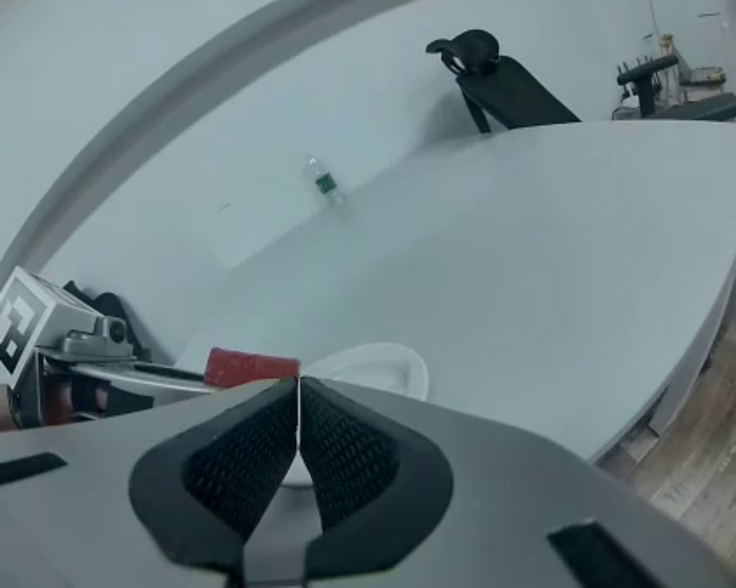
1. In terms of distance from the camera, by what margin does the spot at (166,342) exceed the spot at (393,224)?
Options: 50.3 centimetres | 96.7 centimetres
50.3 centimetres
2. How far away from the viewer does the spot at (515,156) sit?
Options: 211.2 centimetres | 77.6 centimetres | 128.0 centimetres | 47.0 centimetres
47.0 centimetres
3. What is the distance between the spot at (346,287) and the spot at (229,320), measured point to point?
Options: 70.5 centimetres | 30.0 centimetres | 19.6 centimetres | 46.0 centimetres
30.0 centimetres
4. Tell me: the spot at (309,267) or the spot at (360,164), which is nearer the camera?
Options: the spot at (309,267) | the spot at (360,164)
the spot at (309,267)
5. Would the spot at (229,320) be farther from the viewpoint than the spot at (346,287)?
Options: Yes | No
Yes
